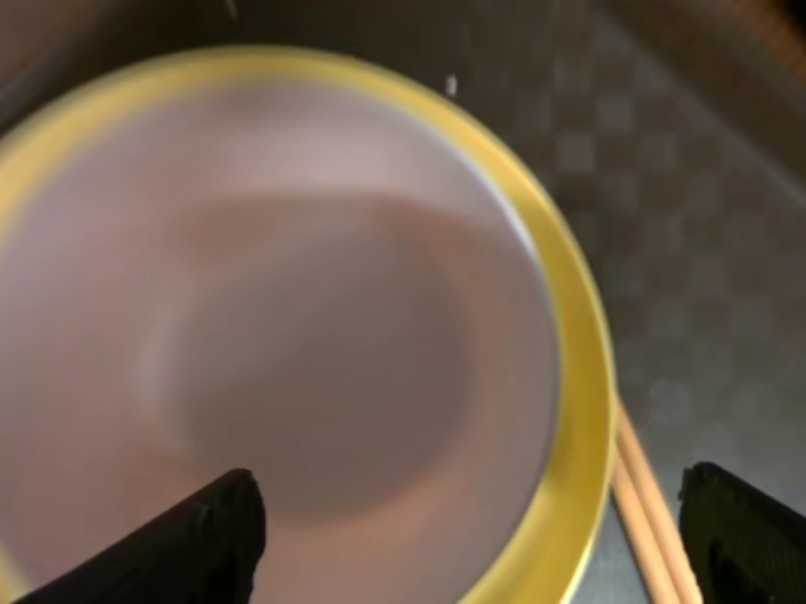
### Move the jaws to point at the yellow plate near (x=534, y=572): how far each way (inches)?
right 0.7 in, down 1.9 in

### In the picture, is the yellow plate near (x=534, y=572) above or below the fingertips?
below

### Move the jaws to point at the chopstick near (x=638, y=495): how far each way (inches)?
right 1.9 in, down 1.6 in

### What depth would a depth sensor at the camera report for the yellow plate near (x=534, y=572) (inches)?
approx. 5.4 in

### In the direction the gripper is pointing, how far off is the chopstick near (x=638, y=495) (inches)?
approx. 1.6 in

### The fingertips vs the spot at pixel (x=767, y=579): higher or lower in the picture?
higher

